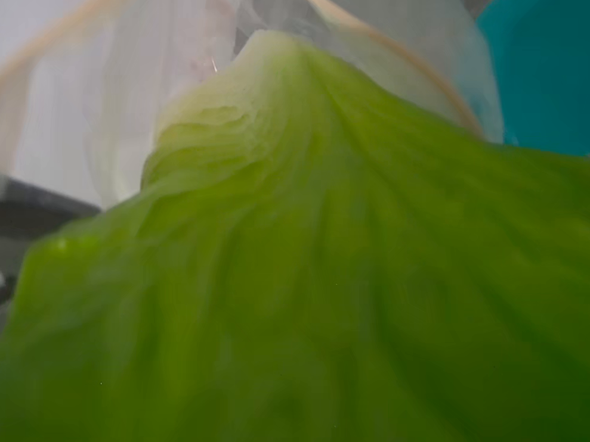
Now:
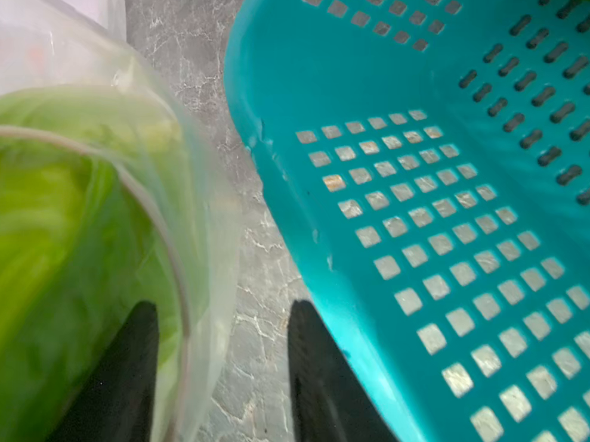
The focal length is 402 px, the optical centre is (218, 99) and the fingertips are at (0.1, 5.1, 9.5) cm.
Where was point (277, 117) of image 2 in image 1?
[529, 128]
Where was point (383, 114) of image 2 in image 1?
out of view
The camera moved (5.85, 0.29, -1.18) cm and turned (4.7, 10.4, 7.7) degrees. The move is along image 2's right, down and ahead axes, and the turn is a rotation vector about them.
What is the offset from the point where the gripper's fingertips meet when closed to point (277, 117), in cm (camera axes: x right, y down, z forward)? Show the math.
In image 1: (529, 128)
Lens distortion: small
Corrected for the turn = (529, 128) rotated by (-4.7, -10.4, -7.7) degrees = (430, 123)
Disparity in x = 430 - 277 = 153 px
Pixels from centre = 430 - 218 = 212 px
Depth = (focal length · move right - pixels from centre · move ahead) / disparity = (402 · 5.85 - 212 · (-1.18)) / 153 = (2351.7 - (-250.16)) / 153 = 2601.86 / 153 = 17.0 cm
Right of the camera = (x - centre x) · depth / focal length = (277 - 218) · 17.0 / 402 = 2.5 cm
Down from the camera = (y - centre y) · depth / focal length = (117 - 99) · 17.0 / 402 = 0.8 cm
Offset = (right, down, depth) - fingertips = (2.5, 0.8, 17.0) - (0.1, 5.1, 9.5) = (2.4, -4.3, 7.5) cm
Between the fingers? no
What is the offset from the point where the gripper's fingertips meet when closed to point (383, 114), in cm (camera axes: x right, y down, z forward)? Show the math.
In image 1: out of view, so can't triangulate
Estimated depth ≈ 18.6 cm
Right of the camera = (x - centre x) · depth / focal length = (383 - 218) · 18.6 / 402 = 7.6 cm
Down from the camera = (y - centre y) · depth / focal length = (114 - 99) · 18.6 / 402 = 0.7 cm
Offset = (right, down, depth) - fingertips = (7.6, 0.7, 18.6) - (0.1, 5.1, 9.5) = (7.5, -4.4, 9.1) cm
Between the fingers? no
